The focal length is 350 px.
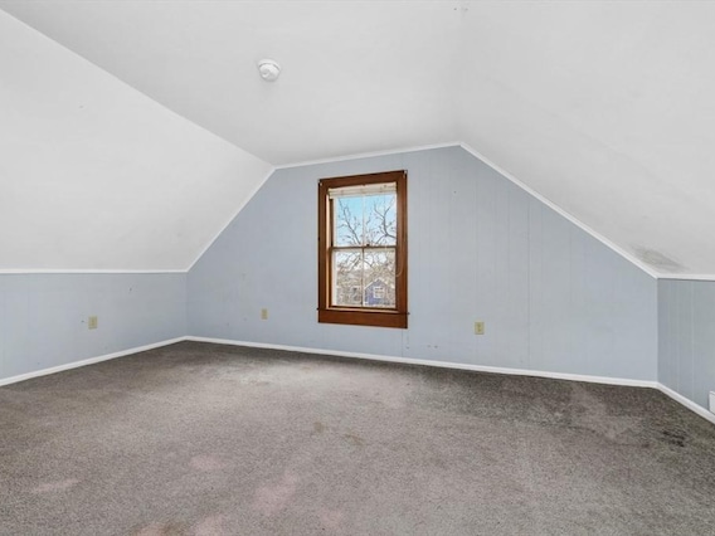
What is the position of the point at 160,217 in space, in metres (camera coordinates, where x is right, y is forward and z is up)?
(-1.95, 3.41, 0.50)

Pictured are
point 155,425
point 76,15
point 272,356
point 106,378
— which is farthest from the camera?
point 272,356

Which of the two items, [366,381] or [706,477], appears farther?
[366,381]

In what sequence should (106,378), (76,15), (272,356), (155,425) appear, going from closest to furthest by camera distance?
(76,15), (155,425), (106,378), (272,356)

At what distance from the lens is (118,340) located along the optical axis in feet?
11.7

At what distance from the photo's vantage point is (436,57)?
1.88m

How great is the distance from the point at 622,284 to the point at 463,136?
5.72 ft

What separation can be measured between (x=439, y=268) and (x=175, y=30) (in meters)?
2.63

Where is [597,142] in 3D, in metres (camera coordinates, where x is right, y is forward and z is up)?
(1.14, 1.76, 0.60)

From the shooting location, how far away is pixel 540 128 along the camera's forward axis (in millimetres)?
2010

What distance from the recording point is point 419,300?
343cm

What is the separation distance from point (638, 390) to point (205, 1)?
12.0ft

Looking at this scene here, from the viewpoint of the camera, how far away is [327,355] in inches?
145

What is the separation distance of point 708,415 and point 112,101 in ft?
13.6

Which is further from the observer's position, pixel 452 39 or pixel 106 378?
pixel 106 378

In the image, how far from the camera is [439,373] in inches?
124

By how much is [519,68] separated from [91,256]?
3.65 metres

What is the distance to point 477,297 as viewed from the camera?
3.26 metres

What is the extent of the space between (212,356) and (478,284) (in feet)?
8.92

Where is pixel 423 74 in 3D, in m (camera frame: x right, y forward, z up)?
(0.38, 2.08, 1.12)

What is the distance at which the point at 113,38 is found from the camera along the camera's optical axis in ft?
5.61

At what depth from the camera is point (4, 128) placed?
190cm

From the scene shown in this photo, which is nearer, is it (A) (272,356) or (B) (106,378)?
(B) (106,378)
